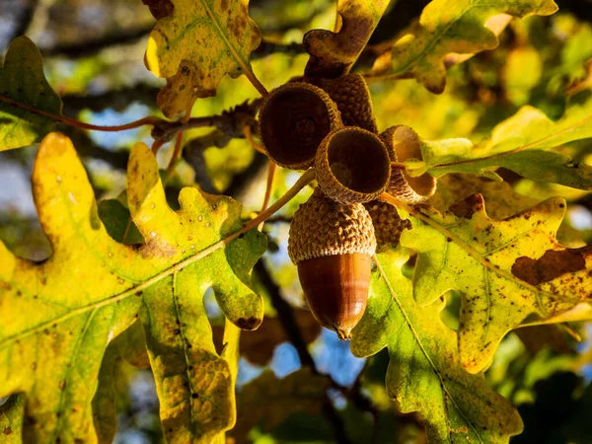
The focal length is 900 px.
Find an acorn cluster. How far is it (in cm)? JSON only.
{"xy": [340, 188], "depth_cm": 16.0}
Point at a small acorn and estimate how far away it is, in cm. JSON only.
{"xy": [333, 259], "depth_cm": 17.1}
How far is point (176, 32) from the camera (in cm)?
16.4
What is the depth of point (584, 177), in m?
0.160
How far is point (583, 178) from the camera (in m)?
0.160
